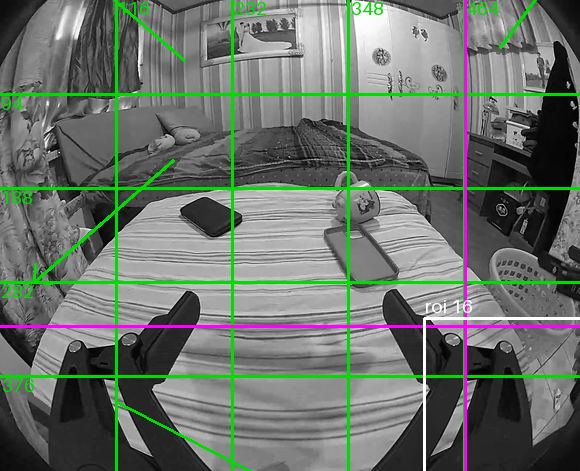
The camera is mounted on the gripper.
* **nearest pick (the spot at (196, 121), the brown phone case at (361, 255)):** the brown phone case at (361, 255)
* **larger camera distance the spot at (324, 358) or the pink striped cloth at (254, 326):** the pink striped cloth at (254, 326)
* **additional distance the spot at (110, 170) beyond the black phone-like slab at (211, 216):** 67 centimetres
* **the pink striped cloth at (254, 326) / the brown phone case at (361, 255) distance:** 20 centimetres
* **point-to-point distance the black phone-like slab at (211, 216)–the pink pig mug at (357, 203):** 29 centimetres
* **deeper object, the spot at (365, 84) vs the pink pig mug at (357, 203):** the spot at (365, 84)
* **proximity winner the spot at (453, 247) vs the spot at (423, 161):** the spot at (423, 161)
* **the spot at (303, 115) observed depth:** 262 centimetres
